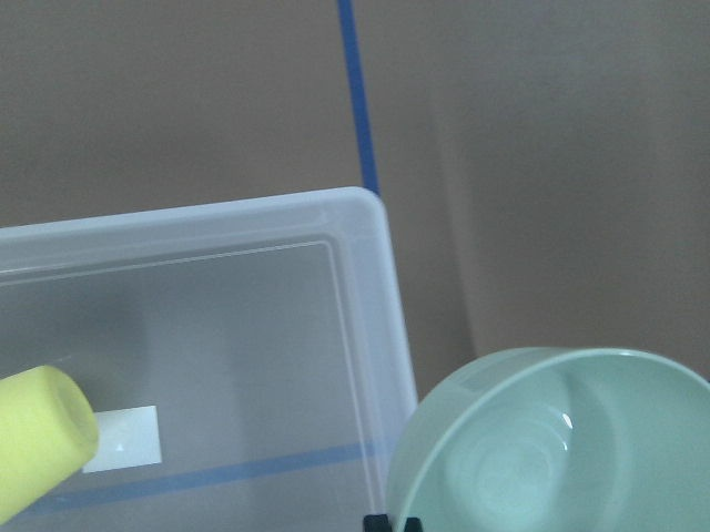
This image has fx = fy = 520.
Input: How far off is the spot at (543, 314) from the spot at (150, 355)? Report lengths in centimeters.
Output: 26.2 centimeters
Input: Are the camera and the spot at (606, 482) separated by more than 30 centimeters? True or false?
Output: False
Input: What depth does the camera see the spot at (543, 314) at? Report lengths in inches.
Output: 14.2 inches
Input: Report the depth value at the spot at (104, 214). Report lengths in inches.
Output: 12.5 inches
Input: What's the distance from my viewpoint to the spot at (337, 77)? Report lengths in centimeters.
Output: 34.3 centimeters
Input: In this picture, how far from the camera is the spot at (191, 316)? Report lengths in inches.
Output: 12.7 inches
